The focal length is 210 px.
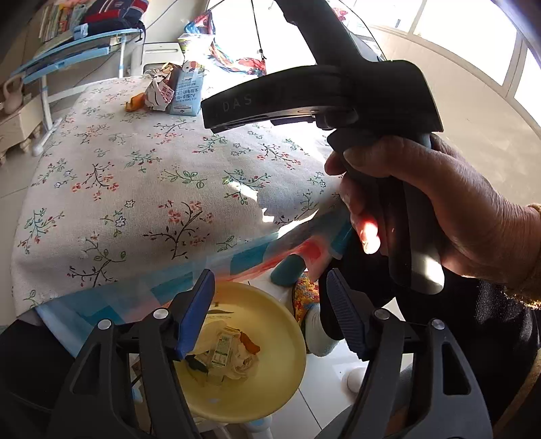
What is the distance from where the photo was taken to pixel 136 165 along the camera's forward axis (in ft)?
0.543

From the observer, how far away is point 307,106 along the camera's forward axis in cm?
7.6

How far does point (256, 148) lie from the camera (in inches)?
9.36

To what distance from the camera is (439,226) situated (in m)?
0.083

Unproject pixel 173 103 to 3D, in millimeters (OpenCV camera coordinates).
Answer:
(-131, -159, 233)

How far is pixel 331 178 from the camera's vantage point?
0.764ft

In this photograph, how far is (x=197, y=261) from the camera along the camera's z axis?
17.0cm

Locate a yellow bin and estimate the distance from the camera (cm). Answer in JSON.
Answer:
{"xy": [271, 338], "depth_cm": 34.7}

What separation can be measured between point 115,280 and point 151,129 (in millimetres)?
184

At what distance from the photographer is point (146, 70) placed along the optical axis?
2.676ft

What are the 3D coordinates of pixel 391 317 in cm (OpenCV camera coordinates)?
(4.9, 4.0, 6.7)

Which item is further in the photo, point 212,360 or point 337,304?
point 212,360

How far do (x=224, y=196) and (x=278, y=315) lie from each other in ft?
0.732

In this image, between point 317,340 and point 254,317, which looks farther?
point 317,340

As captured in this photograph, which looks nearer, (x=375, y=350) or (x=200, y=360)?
(x=375, y=350)

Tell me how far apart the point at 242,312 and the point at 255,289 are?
10.3cm

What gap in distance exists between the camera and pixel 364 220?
11.5 cm

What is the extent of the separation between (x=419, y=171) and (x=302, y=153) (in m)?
0.204
